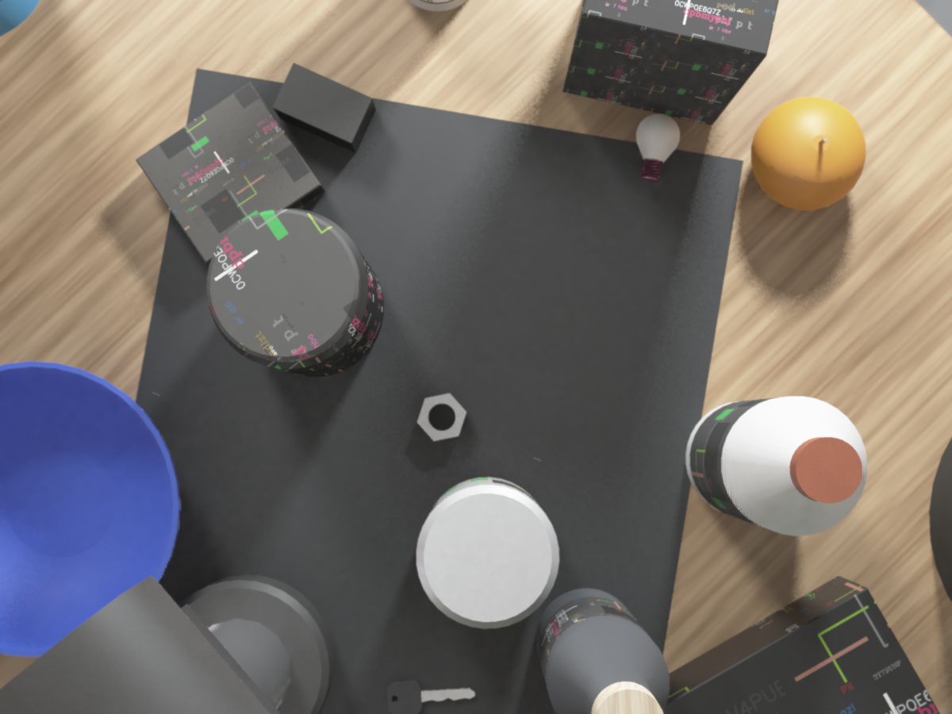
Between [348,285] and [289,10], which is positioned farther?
[289,10]

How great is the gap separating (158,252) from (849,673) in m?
0.467

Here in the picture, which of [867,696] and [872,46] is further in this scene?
[872,46]

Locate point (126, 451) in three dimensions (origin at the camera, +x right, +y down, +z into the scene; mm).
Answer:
(-206, 56, 805)

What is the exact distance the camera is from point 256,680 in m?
0.676

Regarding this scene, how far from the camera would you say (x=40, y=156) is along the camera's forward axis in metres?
0.824

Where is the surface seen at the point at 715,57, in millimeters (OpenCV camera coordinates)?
(121, -151, 689)

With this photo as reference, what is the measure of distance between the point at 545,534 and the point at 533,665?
0.140 meters

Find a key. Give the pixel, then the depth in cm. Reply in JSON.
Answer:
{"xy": [416, 696], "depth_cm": 80.4}

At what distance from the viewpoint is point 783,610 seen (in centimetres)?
80.2

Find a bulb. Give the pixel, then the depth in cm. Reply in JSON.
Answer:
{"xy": [656, 143], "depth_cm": 80.0}

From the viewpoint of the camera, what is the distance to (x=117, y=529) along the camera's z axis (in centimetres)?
80.7

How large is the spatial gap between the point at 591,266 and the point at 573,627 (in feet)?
0.765

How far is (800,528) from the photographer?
0.666 metres

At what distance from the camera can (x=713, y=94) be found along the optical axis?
75.5cm

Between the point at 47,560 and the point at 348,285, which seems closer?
the point at 348,285

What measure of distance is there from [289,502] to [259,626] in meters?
0.080

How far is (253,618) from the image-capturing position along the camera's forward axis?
77.5 cm

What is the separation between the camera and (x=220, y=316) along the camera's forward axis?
0.675 m
